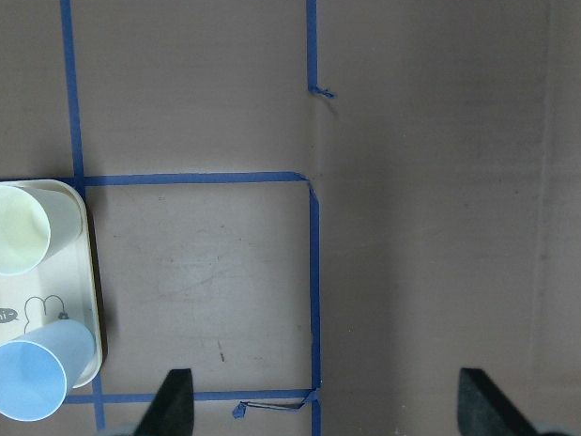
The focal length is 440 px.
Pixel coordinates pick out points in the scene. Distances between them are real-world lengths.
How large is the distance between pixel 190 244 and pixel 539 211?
370mm

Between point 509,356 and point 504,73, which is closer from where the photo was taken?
point 504,73

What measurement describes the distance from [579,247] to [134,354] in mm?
494

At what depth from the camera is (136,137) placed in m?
0.446

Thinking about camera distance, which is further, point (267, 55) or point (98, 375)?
point (98, 375)

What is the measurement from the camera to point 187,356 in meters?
0.477

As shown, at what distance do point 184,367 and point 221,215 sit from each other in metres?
0.174

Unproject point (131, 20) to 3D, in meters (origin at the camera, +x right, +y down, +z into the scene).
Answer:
(-0.156, -0.194, 0.430)

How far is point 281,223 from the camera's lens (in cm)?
45.7

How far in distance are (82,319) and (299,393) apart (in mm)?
250

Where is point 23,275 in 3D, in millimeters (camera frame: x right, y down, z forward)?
(-284, 62, 466)

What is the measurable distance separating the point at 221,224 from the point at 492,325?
314mm

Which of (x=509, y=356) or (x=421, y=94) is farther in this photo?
(x=509, y=356)

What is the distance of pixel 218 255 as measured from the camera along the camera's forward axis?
1.514ft

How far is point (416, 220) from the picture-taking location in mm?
456

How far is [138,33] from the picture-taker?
17.00 inches

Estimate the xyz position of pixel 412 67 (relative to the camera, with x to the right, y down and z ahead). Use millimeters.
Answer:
(122, -151, 436)

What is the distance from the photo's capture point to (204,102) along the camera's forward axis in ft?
1.446

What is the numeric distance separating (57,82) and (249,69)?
0.192 meters

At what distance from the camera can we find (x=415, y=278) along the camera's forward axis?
1.524 ft

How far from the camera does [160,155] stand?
448 mm
